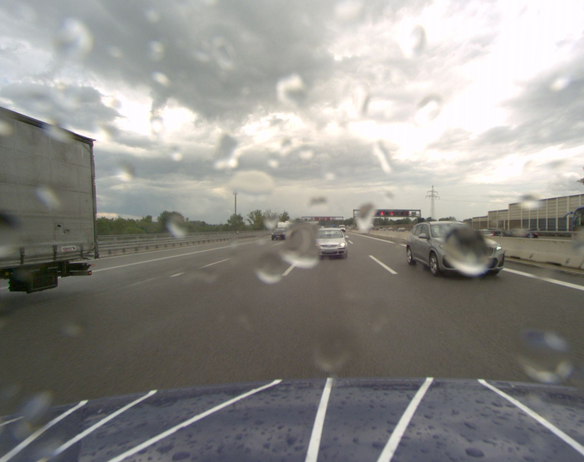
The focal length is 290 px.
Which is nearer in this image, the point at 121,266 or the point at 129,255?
the point at 121,266

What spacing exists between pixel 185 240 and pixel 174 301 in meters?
24.3

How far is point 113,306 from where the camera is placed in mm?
7128

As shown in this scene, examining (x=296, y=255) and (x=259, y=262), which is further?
(x=296, y=255)

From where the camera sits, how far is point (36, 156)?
7.22 metres

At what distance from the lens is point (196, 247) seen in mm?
28838

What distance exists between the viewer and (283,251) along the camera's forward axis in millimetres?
20907

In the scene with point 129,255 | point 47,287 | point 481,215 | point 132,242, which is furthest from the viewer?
point 481,215

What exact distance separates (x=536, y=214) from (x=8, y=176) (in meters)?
58.8

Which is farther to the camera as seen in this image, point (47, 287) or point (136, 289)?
point (136, 289)

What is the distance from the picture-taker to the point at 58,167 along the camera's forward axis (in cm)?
773

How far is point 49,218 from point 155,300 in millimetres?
2913

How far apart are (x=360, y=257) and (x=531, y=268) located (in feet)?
24.7

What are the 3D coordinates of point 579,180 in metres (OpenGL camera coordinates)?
(56.11, 9.79, -50.13)

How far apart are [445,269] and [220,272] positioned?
8.38 metres

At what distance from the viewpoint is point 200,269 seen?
42.2 ft

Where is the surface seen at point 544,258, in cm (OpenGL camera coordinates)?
(874, -94, -904)

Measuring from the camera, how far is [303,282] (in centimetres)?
883

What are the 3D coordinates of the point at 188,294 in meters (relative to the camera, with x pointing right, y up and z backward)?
(-2.59, -1.66, -8.15)

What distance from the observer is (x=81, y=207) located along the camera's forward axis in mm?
8255

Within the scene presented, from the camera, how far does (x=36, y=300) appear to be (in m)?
8.08

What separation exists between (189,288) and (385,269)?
6614mm

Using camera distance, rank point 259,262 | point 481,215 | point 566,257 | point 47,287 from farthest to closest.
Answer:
point 481,215 → point 259,262 → point 566,257 → point 47,287
